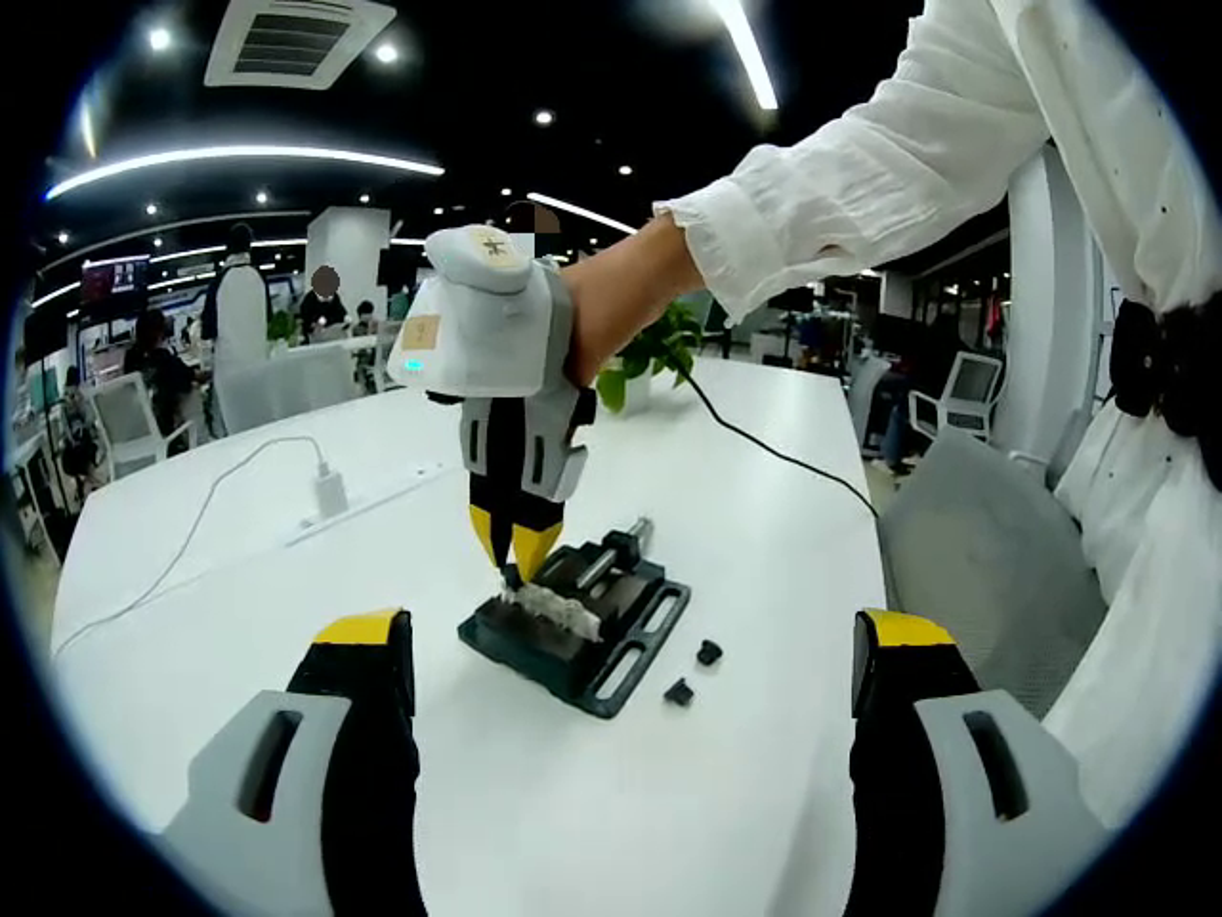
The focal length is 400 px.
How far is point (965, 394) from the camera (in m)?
1.712
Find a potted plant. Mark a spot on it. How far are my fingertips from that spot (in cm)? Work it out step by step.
Where the fingertips would meet: pixel (637, 634), depth: about 11.6 cm
Potted plant: pixel (663, 344), depth: about 80.9 cm
Ahead = object depth - fingertip depth = 80.9 - 11.6 = 69.3 cm
Right of the fingertips: about 7.4 cm
Down from the fingertips: about -26.4 cm
Straight-line distance = sqrt(ahead^2 + right^2 + down^2) = sqrt(69.3^2 + 7.4^2 + (-26.4)^2) = 74.5 cm
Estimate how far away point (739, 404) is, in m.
1.023
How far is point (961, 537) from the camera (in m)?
0.284
